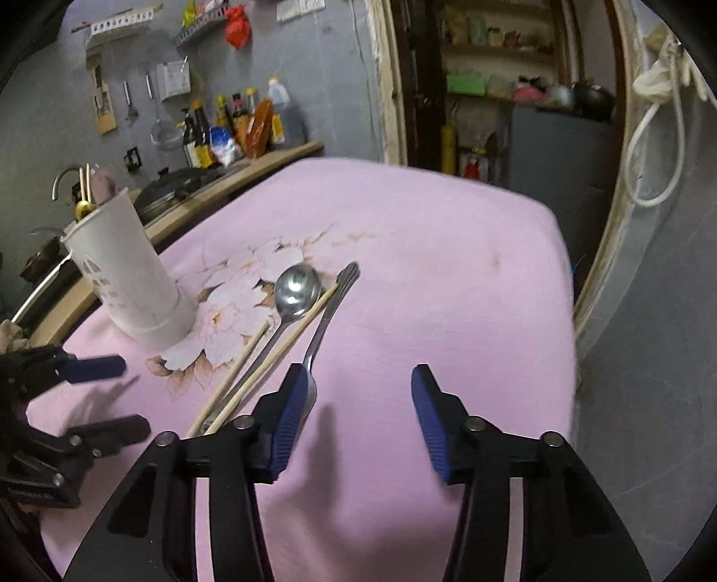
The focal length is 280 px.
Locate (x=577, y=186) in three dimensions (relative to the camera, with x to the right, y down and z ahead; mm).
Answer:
(877, -447, 757)

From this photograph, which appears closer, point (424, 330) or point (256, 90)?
point (424, 330)

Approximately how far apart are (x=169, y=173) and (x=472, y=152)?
5.589 feet

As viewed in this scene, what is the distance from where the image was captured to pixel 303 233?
289 millimetres

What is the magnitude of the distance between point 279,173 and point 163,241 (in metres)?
0.261

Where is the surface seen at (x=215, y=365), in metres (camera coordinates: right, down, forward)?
(-0.101, 0.049, 0.178)

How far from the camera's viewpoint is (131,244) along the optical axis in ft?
0.489

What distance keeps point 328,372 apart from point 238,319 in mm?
95

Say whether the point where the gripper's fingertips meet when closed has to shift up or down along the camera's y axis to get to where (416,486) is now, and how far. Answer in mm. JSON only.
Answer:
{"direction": "down", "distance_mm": 52}

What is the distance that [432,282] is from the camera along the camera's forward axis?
20.9 cm

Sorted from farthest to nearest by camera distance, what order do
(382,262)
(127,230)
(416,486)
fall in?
(382,262) → (127,230) → (416,486)

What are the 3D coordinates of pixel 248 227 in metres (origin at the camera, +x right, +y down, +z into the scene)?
(-0.138, -0.092, 0.329)

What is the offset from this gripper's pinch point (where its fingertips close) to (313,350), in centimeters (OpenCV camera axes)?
(-2.9, -0.3, 4.8)

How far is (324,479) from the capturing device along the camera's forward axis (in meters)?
0.114

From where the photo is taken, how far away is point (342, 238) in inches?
10.75

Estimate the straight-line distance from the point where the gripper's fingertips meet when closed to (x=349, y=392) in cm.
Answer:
2.7

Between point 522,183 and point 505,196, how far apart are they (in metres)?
0.783

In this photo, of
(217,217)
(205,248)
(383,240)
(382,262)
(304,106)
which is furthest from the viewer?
(304,106)

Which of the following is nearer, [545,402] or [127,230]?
[545,402]

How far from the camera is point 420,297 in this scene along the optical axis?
19.9 cm

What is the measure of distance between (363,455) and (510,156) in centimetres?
110.9

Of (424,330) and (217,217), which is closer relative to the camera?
(424,330)

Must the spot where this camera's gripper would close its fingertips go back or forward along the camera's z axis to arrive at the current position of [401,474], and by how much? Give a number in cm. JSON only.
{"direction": "back", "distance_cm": 1.8}

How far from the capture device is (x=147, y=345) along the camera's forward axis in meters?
0.192

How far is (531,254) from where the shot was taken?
0.220 m

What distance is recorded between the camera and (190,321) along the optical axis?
0.691 feet

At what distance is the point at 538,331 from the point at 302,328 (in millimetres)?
166
